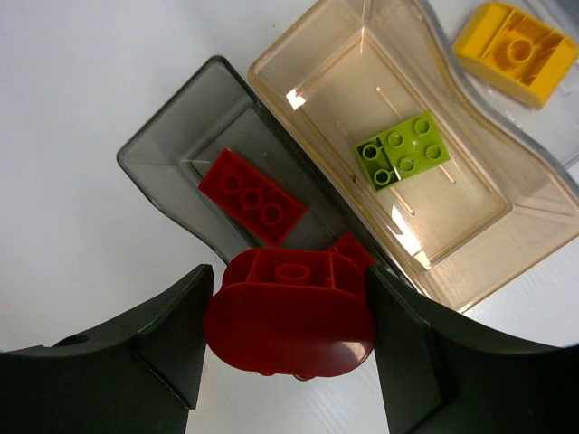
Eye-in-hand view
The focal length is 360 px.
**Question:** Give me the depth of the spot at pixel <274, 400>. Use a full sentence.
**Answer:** The spot at pixel <274, 400> is at a depth of 265 millimeters.

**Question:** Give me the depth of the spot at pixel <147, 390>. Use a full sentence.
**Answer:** The spot at pixel <147, 390> is at a depth of 79 millimeters.

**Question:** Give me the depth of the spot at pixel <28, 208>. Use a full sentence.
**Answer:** The spot at pixel <28, 208> is at a depth of 275 millimeters.

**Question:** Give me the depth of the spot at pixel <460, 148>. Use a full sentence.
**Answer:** The spot at pixel <460, 148> is at a depth of 223 millimeters.

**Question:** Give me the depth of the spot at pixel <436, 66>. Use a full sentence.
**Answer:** The spot at pixel <436, 66> is at a depth of 181 millimeters.

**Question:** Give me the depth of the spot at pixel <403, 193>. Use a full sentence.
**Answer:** The spot at pixel <403, 193> is at a depth of 232 millimeters.

